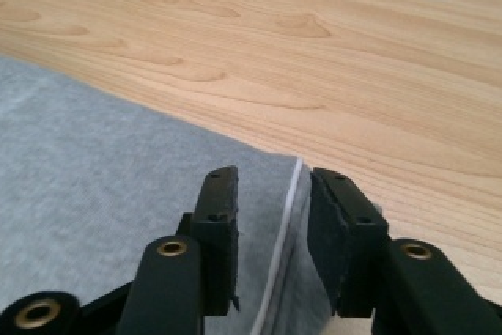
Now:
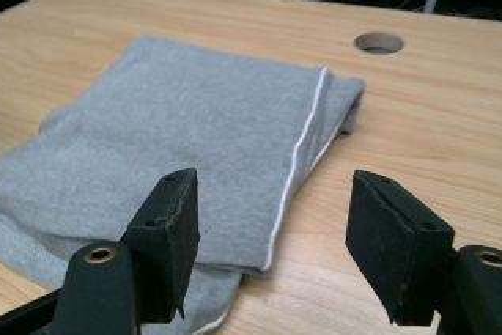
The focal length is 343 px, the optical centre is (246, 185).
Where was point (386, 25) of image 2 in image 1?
out of view
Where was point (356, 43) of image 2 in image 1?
out of view
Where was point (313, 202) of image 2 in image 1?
hidden
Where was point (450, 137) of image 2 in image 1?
out of view
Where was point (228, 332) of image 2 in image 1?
out of view
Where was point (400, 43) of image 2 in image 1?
out of view
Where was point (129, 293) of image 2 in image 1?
on the gripper
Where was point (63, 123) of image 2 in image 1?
out of view
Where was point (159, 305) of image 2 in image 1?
on the gripper
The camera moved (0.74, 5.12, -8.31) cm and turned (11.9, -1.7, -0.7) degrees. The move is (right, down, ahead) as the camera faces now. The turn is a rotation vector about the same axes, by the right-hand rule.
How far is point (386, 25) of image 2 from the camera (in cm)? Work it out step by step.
Same point in image 1: out of view, so can't triangulate
Depth by eye ≈ 37.9 cm
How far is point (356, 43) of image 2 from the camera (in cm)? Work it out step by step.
Same point in image 1: out of view, so can't triangulate
Depth by eye ≈ 36.8 cm
